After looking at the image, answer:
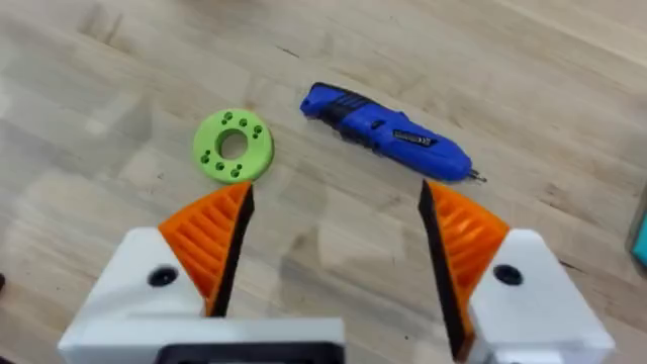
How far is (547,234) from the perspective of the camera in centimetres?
41.5

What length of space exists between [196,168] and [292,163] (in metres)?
0.11

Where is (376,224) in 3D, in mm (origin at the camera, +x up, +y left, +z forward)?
(-54, -55, 416)

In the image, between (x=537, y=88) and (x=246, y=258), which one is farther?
(x=537, y=88)

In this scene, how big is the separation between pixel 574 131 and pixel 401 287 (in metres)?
0.28

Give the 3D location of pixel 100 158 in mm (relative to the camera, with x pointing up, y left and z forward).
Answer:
(21, 262, 426)

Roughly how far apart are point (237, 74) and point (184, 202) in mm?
166

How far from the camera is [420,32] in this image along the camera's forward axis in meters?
0.47

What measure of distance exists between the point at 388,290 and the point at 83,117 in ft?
1.33

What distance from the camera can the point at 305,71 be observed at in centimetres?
45.2

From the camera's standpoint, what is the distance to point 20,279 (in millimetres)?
399

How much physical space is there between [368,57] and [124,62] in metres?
0.30

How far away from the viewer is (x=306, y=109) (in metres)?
0.41

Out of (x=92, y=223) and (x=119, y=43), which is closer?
(x=92, y=223)

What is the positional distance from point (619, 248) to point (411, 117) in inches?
10.68

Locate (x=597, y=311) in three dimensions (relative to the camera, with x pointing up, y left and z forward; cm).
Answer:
(-14.5, -29.0, 39.6)

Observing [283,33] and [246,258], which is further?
[283,33]

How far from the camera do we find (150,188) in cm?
42.0

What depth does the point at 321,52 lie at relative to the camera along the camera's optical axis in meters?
0.46

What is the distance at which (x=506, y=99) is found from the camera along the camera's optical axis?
17.59 inches

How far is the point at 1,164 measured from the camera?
1.389 feet
